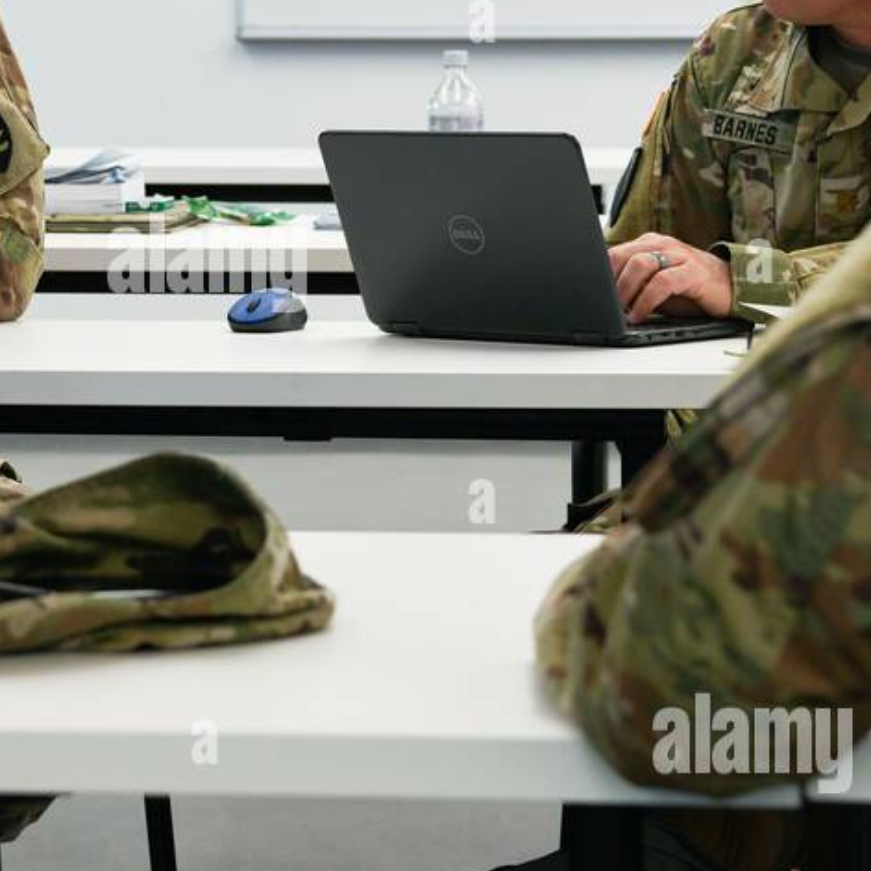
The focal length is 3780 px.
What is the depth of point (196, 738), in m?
1.93
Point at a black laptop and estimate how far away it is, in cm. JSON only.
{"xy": [487, 239], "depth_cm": 297.5}
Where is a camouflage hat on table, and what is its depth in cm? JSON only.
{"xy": [84, 568], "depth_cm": 212.1}
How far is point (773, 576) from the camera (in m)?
1.85
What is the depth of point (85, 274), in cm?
364.8
